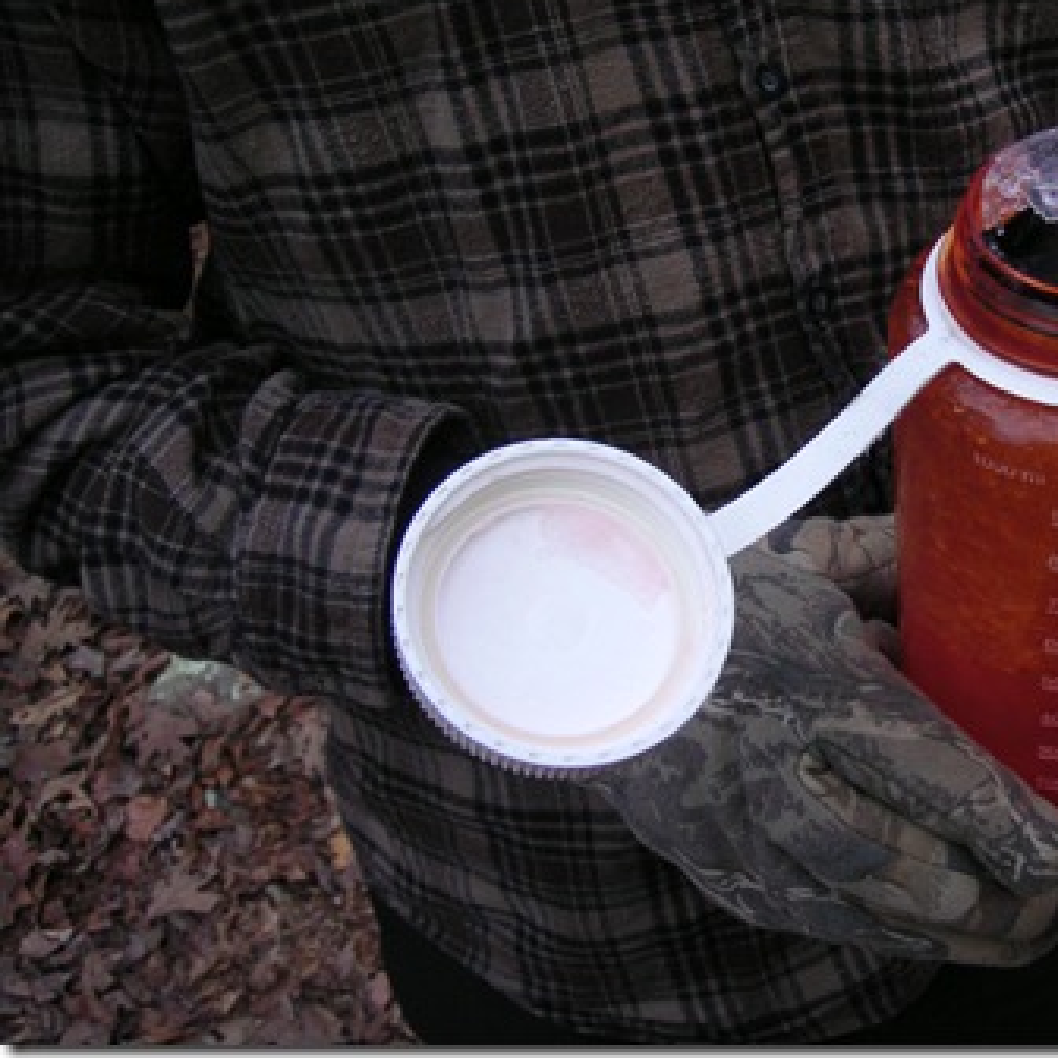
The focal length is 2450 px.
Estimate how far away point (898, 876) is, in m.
0.631
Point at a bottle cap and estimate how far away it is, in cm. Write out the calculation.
Pixel: (562, 606)
Endpoints: (395, 602), (732, 609)
Span in pixels = √((732 - 395)² + (609 - 602)²) = 337 px
Actual span ≈ 7.9 cm
Distance = focal length × actual span / span in pixels = 2450 × 7.9 / 337 = 57.4 cm
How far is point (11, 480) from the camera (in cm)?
67.8
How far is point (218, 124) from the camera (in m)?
0.652
